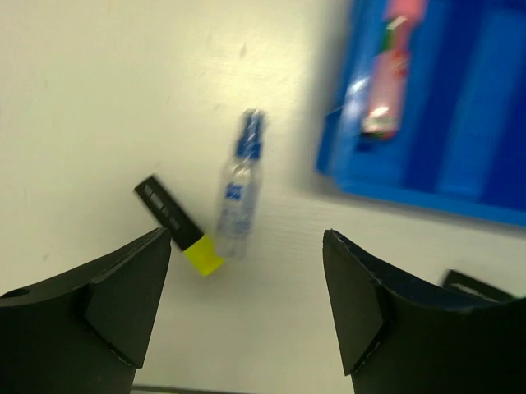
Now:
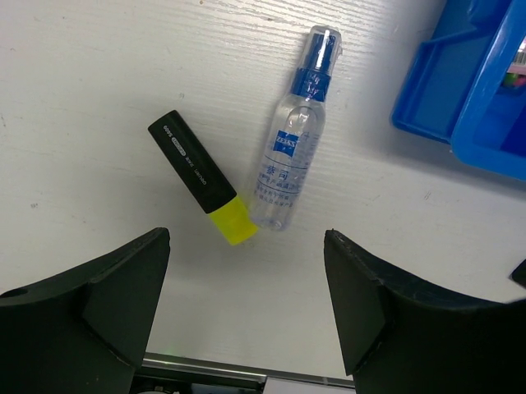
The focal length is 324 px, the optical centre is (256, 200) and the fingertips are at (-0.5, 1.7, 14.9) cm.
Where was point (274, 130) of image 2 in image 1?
[225, 183]
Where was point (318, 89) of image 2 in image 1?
[253, 152]
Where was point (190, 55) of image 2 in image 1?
[162, 137]
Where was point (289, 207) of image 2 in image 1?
[243, 240]
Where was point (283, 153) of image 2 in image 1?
[232, 199]
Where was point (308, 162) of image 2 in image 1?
[254, 204]
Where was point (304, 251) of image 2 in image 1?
[264, 277]
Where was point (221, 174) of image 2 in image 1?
[190, 219]
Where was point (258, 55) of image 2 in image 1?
[210, 132]
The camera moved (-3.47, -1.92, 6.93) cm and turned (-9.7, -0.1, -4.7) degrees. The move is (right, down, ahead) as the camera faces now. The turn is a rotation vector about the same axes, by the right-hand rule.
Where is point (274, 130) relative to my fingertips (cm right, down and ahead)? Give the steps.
In image 1: (225, 183)
Lens distortion: small
Without the rotation = (225, 183) rotated by (9.7, 0.1, 4.7) degrees = (229, 124)
Parallax in x = 229 - 274 = -45 px
Pixels from centre = 229 - 256 = -27 px
Depth = (focal length * move right - pixels from centre * move ahead) / parallax = (324 * (-3.47) - (-27) * 6.93) / (-45) = (-1124.28 - (-187.11)) / (-45) = -937.17 / (-45) = 20.8 cm
Right of the camera = (x - centre x) * depth / focal length = (274 - 256) * 20.8 / 324 = 1.2 cm
Down from the camera = (y - centre y) * depth / focal length = (130 - 200) * 20.8 / 324 = -4.5 cm
Offset = (right, down, depth) - fingertips = (1.2, -4.5, 20.8) - (-0.5, 1.7, 14.9) = (1.7, -6.2, 5.9) cm
Would the fingertips close on that exact spot? no
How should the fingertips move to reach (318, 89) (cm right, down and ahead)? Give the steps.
In image 1: (253, 152)
Lens distortion: small
Without the rotation = (253, 152) rotated by (9.7, 0.1, 4.7) degrees = (260, 94)
Parallax in x = 260 - 318 = -58 px
Pixels from centre = 260 - 256 = 4 px
Depth = (focal length * move right - pixels from centre * move ahead) / parallax = (324 * (-3.47) - 4 * 6.93) / (-58) = (-1124.28 - 27.72) / (-58) = -1152 / (-58) = 19.9 cm
Right of the camera = (x - centre x) * depth / focal length = (318 - 256) * 19.9 / 324 = 3.8 cm
Down from the camera = (y - centre y) * depth / focal length = (89 - 200) * 19.9 / 324 = -6.8 cm
Offset = (right, down, depth) - fingertips = (3.8, -6.8, 19.9) - (-0.5, 1.7, 14.9) = (4.3, -8.5, 5.0) cm
Would the fingertips close on that exact spot? no
